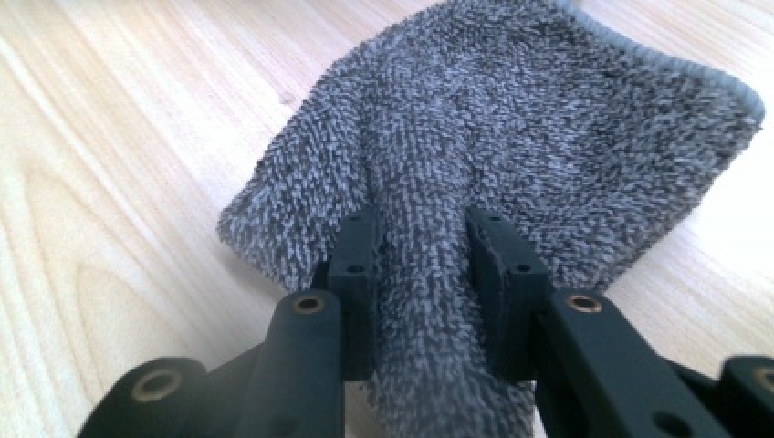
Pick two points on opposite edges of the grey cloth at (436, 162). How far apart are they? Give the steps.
Physical size ≈ 10.4 cm
Opposite edges: (321, 77), (604, 287)
Size in pixels = √((604 − 321)² + (287 − 77)²) = 352 px
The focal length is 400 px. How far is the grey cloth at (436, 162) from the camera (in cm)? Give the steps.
Distance from the camera = focal length × physical size / size in pixels = 400 × 10.4 / 352 = 11.8 cm
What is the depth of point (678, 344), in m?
0.11
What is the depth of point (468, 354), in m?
0.08
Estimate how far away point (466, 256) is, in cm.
9.0
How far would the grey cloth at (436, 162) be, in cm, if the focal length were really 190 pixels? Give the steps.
Distance from the camera = focal length × physical size / size in pixels = 190 × 10.4 / 352 = 5.6 cm
